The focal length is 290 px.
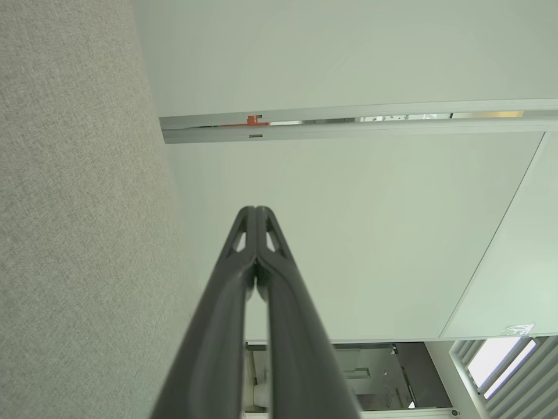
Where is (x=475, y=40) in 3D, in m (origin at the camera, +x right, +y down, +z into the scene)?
(0.418, -0.360, 0.621)

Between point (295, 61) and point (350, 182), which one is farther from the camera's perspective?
point (350, 182)

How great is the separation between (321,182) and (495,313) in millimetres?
954

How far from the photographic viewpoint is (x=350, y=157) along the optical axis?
30.19 inches

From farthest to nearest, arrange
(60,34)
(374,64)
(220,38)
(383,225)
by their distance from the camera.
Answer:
(383,225) > (374,64) > (220,38) > (60,34)

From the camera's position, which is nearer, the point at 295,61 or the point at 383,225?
the point at 295,61

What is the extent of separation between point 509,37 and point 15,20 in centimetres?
84.2

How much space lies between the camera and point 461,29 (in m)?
0.607

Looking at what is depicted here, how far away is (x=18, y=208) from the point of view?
0.474 feet

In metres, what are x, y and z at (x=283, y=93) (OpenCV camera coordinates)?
(0.011, -0.273, 0.660)

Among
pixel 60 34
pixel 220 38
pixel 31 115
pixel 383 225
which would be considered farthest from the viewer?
pixel 383 225

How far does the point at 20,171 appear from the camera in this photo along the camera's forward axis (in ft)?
0.475

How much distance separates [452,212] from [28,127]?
990 millimetres

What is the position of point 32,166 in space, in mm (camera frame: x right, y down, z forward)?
(-150, -26, 153)

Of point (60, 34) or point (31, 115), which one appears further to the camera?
point (60, 34)

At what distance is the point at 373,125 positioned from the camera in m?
0.722

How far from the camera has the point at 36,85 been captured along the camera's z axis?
0.511ft

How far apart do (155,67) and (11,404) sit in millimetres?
654

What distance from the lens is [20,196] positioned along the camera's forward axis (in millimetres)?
145

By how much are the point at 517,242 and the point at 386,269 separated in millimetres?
417

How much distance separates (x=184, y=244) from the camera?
44.1 cm

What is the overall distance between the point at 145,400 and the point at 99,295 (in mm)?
156

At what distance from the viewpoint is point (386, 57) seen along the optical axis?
62.9cm
